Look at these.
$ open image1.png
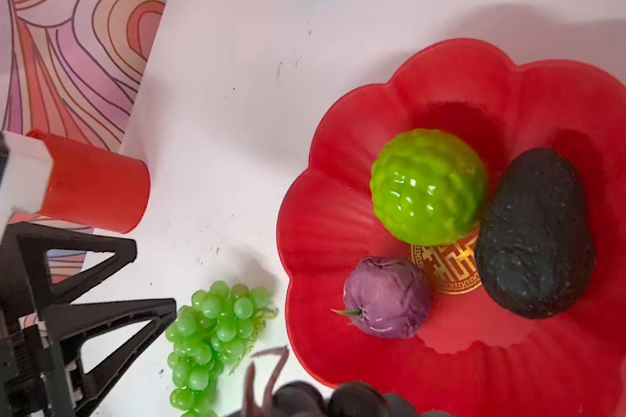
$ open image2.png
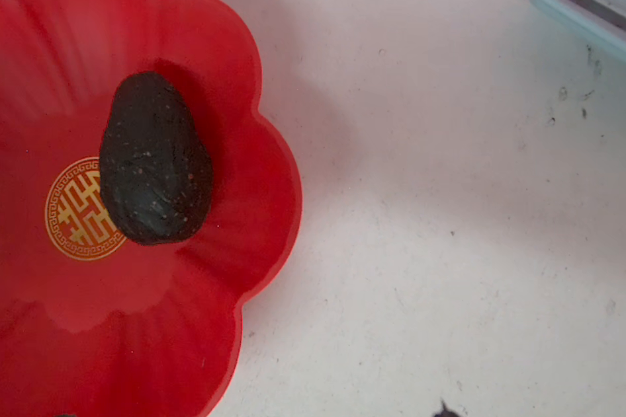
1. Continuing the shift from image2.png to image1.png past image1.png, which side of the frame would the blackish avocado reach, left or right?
right
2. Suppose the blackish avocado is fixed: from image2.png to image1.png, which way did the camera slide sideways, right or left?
left
